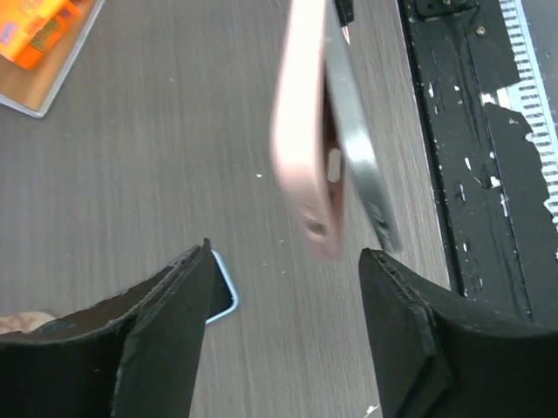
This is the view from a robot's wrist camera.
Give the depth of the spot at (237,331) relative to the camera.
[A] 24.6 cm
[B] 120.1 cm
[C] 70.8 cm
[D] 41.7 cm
D
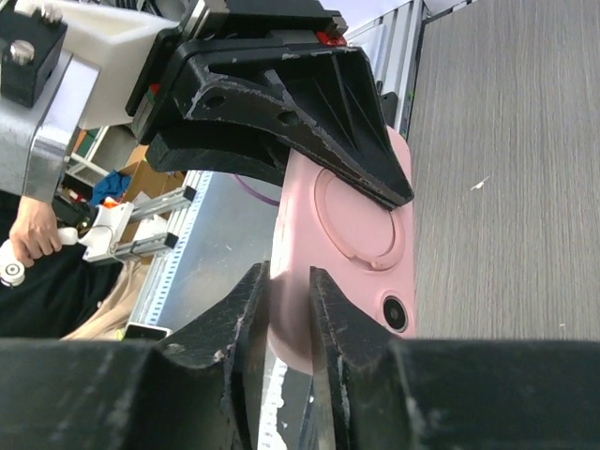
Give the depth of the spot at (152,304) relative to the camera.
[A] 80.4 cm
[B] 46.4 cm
A
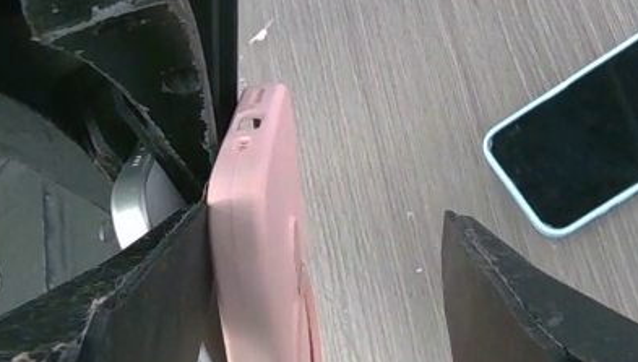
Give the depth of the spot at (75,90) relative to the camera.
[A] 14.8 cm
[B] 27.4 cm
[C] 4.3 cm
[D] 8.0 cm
A
